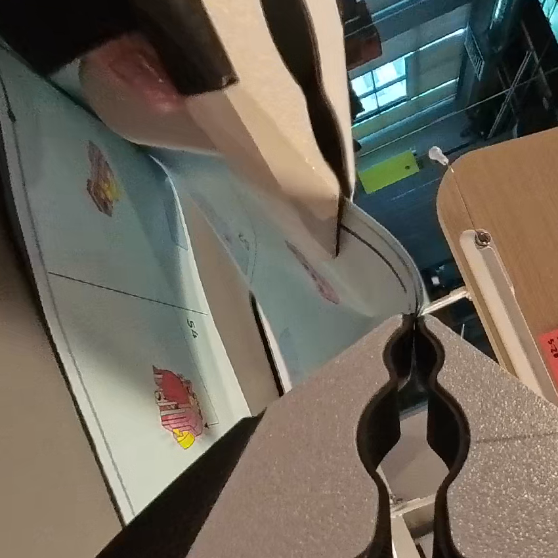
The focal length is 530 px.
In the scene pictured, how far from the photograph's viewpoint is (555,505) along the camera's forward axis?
0.066m

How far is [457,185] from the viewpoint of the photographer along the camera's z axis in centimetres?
40.0

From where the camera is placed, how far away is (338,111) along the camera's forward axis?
15.8cm

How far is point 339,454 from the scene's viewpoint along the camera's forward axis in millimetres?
85

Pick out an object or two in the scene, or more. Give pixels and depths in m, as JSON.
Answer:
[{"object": "open printed booklet", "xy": [127, 281], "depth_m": 0.232}]

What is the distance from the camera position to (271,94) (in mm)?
135
